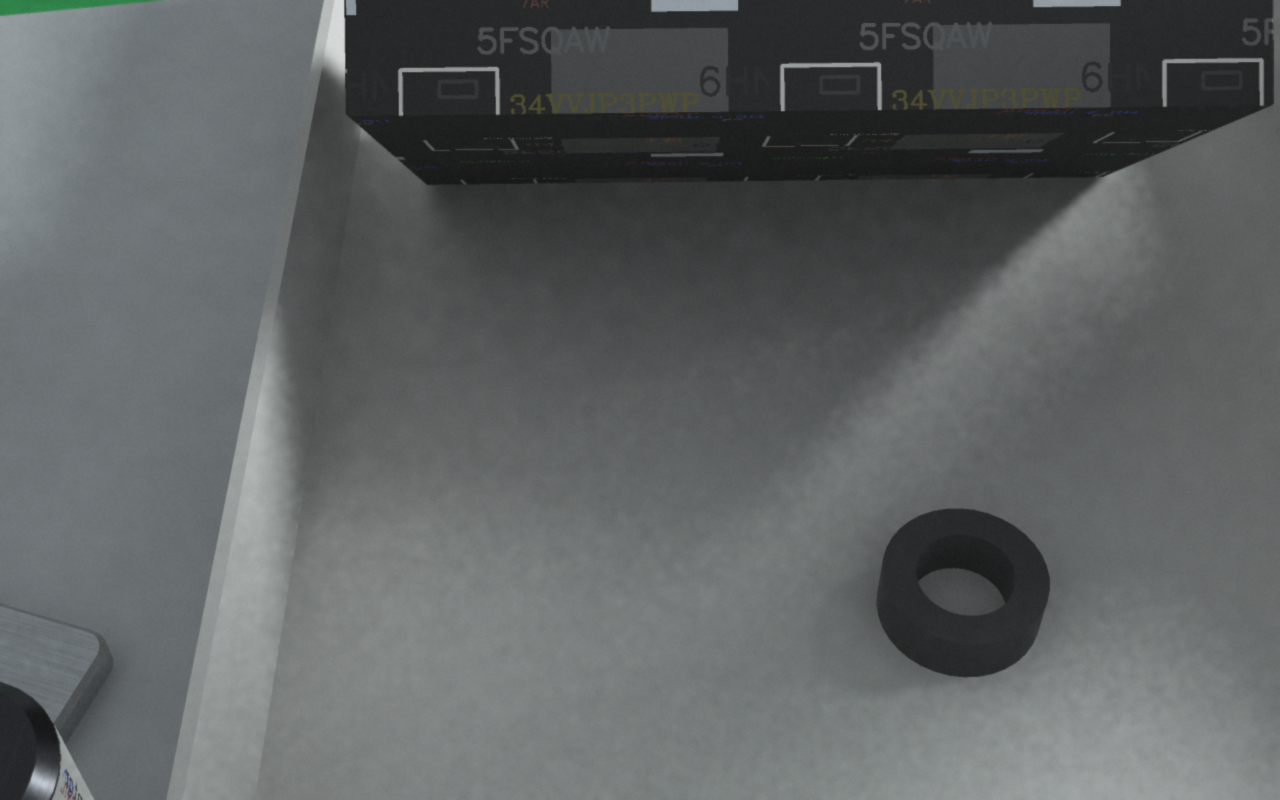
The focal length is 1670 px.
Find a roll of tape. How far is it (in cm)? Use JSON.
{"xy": [945, 629], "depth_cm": 52.6}
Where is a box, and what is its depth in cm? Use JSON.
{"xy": [797, 86], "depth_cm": 50.9}
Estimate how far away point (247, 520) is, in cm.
50.5
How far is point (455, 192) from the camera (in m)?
0.69
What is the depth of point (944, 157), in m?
0.62
